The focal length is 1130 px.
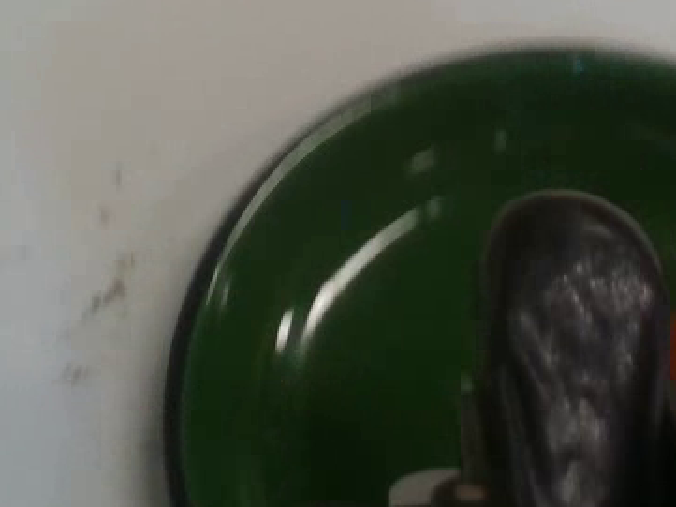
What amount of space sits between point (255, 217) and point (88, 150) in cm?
6.9

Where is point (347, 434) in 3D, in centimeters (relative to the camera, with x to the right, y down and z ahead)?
(0.3, 5.2, 32.3)

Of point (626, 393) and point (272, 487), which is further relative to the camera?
point (272, 487)

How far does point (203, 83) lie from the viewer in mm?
363

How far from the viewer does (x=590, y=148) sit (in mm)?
345

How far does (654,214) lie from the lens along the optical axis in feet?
1.128

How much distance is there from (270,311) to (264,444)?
38 millimetres

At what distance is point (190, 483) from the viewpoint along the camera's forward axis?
0.295m

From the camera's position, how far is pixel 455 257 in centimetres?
34.1

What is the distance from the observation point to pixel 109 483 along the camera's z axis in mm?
321

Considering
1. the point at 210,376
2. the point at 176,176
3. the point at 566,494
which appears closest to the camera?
the point at 566,494

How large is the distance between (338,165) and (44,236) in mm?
92

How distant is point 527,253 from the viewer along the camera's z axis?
0.590 ft

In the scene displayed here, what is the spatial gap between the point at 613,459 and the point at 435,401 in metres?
0.163

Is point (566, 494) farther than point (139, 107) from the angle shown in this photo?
No

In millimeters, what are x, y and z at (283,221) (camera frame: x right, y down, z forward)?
(-16, -9, 326)

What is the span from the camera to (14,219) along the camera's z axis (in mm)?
347

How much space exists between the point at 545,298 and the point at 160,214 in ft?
0.640

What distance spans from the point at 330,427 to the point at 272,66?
12.0 centimetres

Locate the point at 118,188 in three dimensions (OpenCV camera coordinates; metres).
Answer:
(-0.067, -0.020, 0.351)

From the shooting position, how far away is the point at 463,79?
331 mm

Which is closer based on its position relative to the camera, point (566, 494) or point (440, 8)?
point (566, 494)

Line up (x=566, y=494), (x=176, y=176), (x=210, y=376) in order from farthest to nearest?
(x=176, y=176)
(x=210, y=376)
(x=566, y=494)
